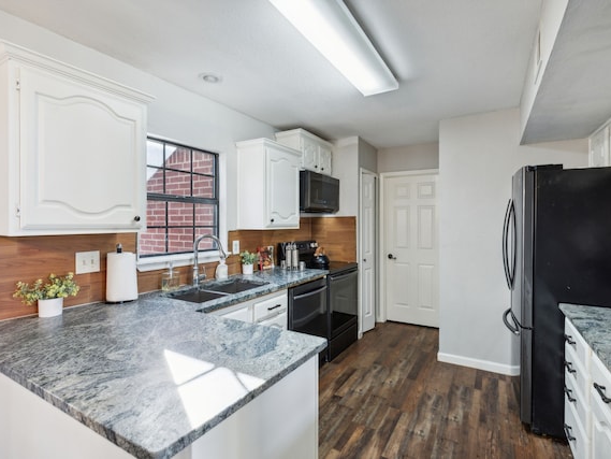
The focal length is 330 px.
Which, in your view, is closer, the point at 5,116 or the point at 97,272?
the point at 5,116

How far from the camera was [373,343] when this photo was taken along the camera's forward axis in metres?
3.78

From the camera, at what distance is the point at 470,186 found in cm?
309

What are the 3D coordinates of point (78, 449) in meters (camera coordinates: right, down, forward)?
(-0.67, 0.65, 1.00)

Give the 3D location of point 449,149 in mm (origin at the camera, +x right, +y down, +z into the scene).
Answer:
(1403, -772, 3184)

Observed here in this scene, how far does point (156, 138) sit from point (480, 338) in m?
3.29

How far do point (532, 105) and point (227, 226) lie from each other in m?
2.42

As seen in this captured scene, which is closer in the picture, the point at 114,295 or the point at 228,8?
the point at 228,8

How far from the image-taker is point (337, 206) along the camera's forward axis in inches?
156

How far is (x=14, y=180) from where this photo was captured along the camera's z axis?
1.47 metres

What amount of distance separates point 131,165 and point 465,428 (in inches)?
104

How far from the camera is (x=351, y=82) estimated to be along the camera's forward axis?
2181 mm

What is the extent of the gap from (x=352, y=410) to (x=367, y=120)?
2.60m

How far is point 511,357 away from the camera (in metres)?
2.96

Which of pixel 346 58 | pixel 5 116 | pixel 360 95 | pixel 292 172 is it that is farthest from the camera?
pixel 292 172

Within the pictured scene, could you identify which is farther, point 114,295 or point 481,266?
point 481,266

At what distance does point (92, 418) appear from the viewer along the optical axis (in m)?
0.84

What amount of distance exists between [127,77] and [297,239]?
2294 millimetres

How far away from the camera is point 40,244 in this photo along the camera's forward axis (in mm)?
1791

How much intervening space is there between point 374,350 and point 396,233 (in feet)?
5.48

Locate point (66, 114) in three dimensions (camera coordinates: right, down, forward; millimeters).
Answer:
(-1137, -546, 1603)

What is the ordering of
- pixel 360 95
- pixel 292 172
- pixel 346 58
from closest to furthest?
pixel 346 58 → pixel 360 95 → pixel 292 172

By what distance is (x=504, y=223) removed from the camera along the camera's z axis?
9.28 feet
